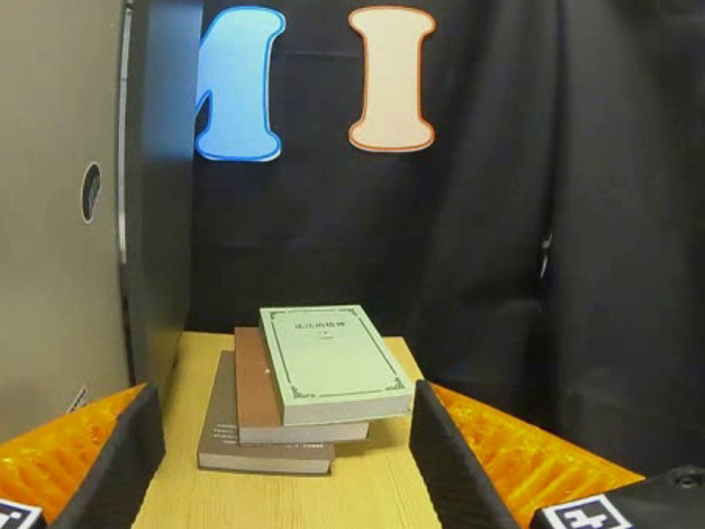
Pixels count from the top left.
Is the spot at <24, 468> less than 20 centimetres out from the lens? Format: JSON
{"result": true}
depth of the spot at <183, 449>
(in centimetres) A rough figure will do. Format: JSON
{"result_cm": 59}
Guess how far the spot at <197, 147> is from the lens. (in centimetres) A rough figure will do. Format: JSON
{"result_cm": 76}
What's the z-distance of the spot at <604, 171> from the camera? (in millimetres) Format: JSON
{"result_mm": 756}
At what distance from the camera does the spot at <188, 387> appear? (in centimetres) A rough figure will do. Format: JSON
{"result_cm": 70}
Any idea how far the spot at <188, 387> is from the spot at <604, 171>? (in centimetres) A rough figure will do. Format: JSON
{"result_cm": 76}
